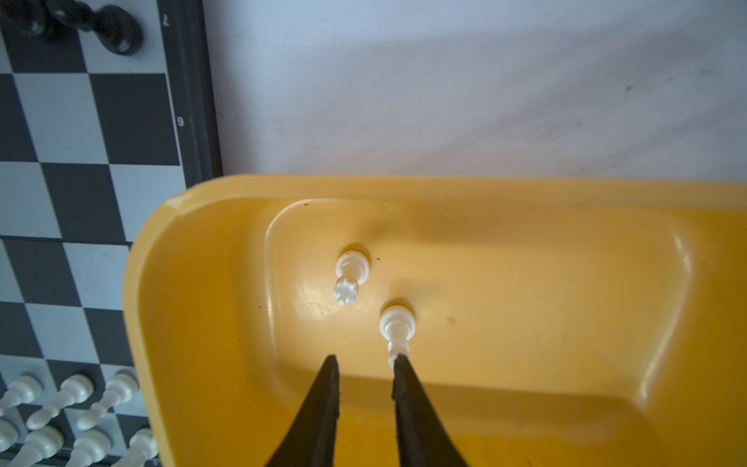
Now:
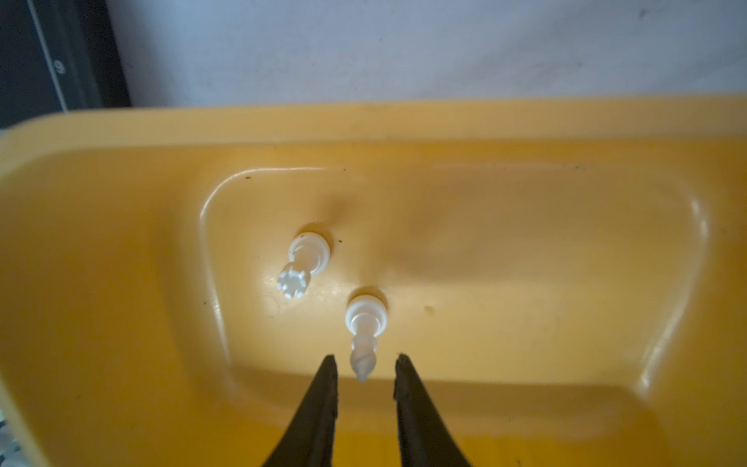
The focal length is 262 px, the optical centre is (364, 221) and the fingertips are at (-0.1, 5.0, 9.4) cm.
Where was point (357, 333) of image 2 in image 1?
[391, 338]
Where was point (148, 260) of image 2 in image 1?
[228, 269]
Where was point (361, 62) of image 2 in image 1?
[403, 117]
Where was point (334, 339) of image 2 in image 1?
[367, 343]
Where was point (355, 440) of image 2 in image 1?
[382, 435]
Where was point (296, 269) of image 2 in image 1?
[349, 281]
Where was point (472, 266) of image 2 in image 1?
[489, 284]
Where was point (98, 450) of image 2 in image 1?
[189, 420]
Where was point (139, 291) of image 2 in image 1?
[220, 294]
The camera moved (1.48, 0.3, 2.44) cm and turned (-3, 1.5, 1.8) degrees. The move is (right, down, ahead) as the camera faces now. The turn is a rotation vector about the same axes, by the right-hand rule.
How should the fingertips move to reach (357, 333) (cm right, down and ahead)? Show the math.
In image 1: (391, 338)
Lens distortion: small
Corrected for the turn = (391, 338) rotated by (3, -1.5, -1.8) degrees = (387, 321)
Parallax in x = 387 - 357 = 30 px
Pixels from centre = 387 - 364 = 23 px
Depth = (focal length * move right - pixels from centre * move ahead) / parallax = (262 * 1.48 - 23 * 2.44) / 30 = (387.76 - 56.12) / 30 = 331.64 / 30 = 11.1 cm
Right of the camera ≈ -0.3 cm
Down from the camera ≈ 4.5 cm
From the fingertips = (right, down, depth) - fingertips = (-0.3, 4.5, 11.1) - (-0.1, 5.0, 9.4) = (-0.2, -0.5, 1.7) cm
Between the fingers? no
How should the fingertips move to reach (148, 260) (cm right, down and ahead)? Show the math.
In image 1: (228, 269)
Lens distortion: small
Corrected for the turn = (228, 269) rotated by (3, -1.5, -1.8) degrees = (222, 260)
Parallax in x = 222 - 148 = 74 px
Pixels from centre = 222 - 364 = -142 px
Depth = (focal length * move right - pixels from centre * move ahead) / parallax = (262 * 1.48 - (-142) * 2.44) / 74 = (387.76 - (-346.48)) / 74 = 734.24 / 74 = 9.9 cm
Right of the camera = (x - centre x) * depth / focal length = (148 - 364) * 9.9 / 262 = -8.2 cm
Down from the camera = (y - centre y) * depth / focal length = (260 - 221) * 9.9 / 262 = 1.5 cm
From the fingertips = (right, down, depth) - fingertips = (-8.2, 1.5, 9.9) - (-0.1, 5.0, 9.4) = (-8.1, -3.5, 0.5) cm
Between the fingers? no
